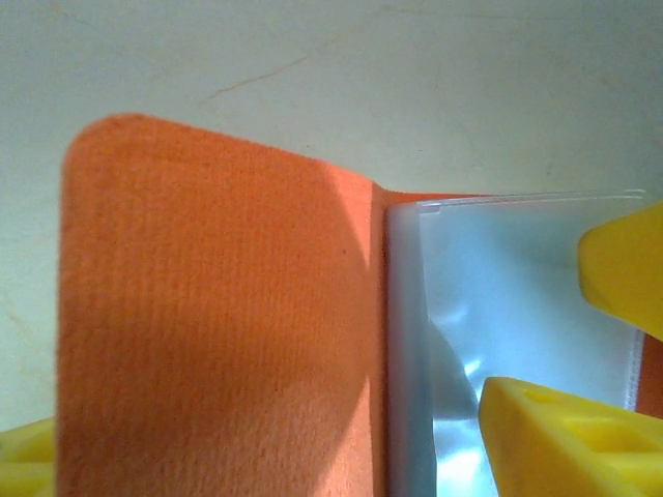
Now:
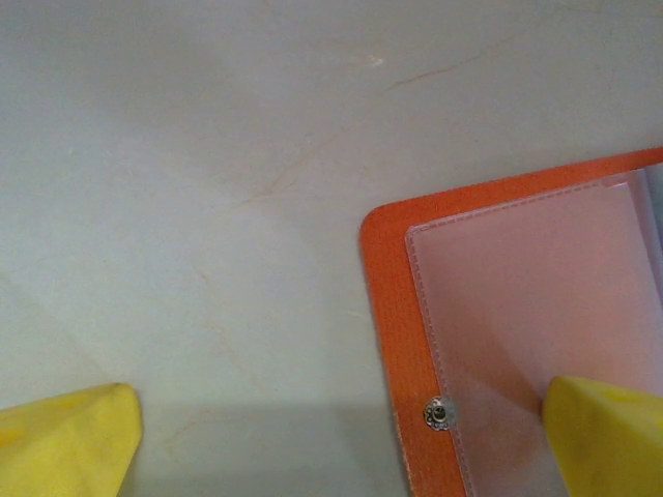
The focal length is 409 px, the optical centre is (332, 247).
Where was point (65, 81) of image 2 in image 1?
out of view
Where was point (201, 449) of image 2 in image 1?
out of view
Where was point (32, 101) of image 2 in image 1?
out of view
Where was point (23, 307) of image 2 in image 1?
out of view
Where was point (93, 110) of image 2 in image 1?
out of view
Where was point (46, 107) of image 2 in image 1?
out of view
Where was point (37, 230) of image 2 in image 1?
out of view
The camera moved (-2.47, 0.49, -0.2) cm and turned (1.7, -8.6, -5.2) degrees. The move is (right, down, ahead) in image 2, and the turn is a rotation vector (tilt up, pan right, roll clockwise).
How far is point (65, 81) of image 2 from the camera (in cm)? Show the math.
Match in image 1: out of view, so can't triangulate
Depth ≈ 9.5 cm
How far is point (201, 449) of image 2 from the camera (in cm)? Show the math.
Match in image 1: out of view, so can't triangulate
Depth ≈ 9.5 cm
